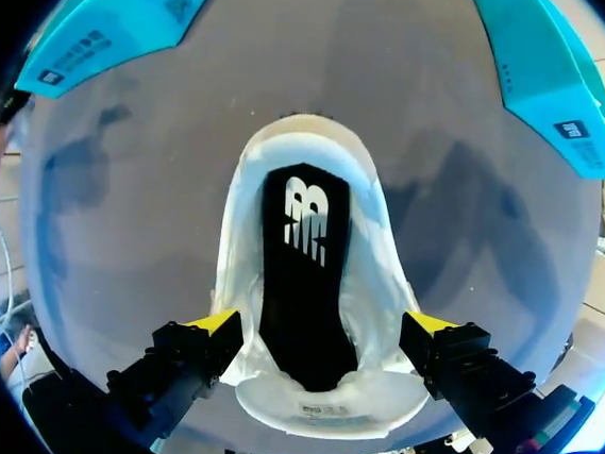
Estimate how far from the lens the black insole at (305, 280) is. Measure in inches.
6.1 in
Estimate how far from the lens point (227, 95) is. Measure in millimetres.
176 mm
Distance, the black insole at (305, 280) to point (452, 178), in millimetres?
174 mm
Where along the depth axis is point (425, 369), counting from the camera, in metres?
0.067 m
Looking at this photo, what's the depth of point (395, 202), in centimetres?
18.9 cm
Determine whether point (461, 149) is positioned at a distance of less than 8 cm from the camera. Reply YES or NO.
NO
